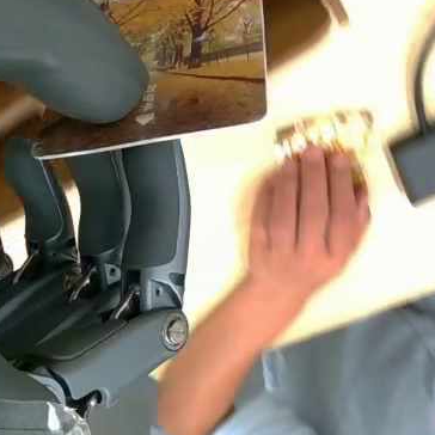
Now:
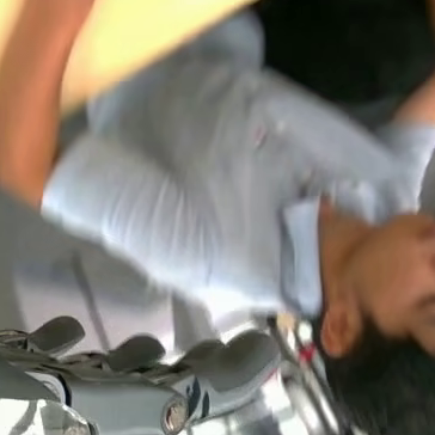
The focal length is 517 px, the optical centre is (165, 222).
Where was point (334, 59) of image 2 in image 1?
out of view
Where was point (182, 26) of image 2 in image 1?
[366, 303]
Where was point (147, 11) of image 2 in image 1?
[331, 291]
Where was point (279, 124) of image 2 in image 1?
out of view
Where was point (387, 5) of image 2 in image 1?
out of view
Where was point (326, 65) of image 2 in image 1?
out of view
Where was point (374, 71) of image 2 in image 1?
out of view
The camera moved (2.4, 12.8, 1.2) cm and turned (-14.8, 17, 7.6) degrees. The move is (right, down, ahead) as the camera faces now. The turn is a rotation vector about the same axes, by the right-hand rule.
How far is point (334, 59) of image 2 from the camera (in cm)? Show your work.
Same point in image 1: out of view, so can't triangulate
Estimated depth ≈ 70.3 cm
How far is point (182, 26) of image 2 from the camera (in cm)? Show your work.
Same point in image 1: (366, 303)
Lens distortion: small
Corrected for the turn = (366, 303) rotated by (14.8, -17, -7.6) degrees = (202, 151)
Shift in y = 151 − 26 = 125 px
Pixels from centre = 151 − 222 = -71 px
Depth = (focal length × move down − pixels from centre × move ahead) ÷ shift = (517 × 12.8 − (-71) × 1.2) ÷ 125 = (6617.6 − (-85.2)) ÷ 125 = 6702.8 ÷ 125 = 53.6 cm
